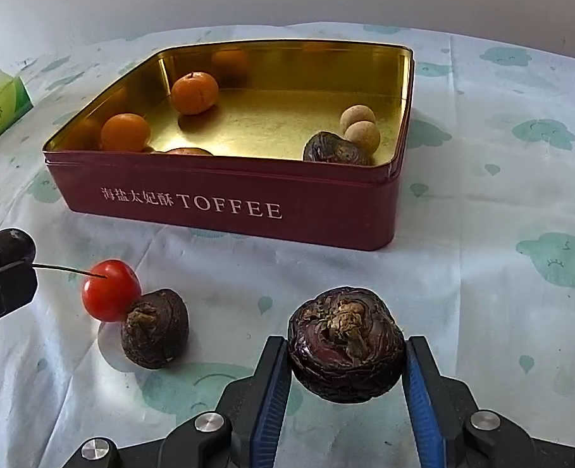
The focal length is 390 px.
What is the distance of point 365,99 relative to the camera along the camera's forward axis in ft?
1.017

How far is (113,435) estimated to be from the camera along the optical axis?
0.142m

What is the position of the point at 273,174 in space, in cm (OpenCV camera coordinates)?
(-0.7, -2.7, 17.9)

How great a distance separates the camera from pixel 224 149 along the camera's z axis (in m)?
0.281

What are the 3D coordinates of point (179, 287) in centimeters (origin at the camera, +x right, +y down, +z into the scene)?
(-5.6, 2.7, 19.5)

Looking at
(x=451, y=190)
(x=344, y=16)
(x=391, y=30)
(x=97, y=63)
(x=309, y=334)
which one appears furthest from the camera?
(x=344, y=16)

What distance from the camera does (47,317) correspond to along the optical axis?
19.1 centimetres

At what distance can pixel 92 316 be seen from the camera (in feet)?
0.571

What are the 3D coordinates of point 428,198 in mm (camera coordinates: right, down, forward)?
(82, -21, 219)

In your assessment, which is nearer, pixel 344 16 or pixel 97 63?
pixel 97 63

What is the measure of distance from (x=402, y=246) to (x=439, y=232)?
0.078ft

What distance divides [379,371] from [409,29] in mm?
465

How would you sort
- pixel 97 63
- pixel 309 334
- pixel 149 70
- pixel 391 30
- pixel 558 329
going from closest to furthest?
pixel 309 334, pixel 558 329, pixel 149 70, pixel 391 30, pixel 97 63

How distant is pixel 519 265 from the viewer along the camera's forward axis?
0.577ft

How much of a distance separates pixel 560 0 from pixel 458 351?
23.24 inches

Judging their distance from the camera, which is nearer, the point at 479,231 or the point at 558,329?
the point at 558,329

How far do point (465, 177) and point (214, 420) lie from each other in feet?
0.704

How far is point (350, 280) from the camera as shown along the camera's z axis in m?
0.184

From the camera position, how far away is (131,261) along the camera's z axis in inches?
8.37

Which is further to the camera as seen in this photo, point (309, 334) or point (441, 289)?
point (441, 289)

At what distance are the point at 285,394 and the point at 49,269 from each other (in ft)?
0.629

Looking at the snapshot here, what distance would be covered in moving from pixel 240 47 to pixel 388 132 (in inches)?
6.16

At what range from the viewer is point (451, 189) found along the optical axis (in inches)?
8.74
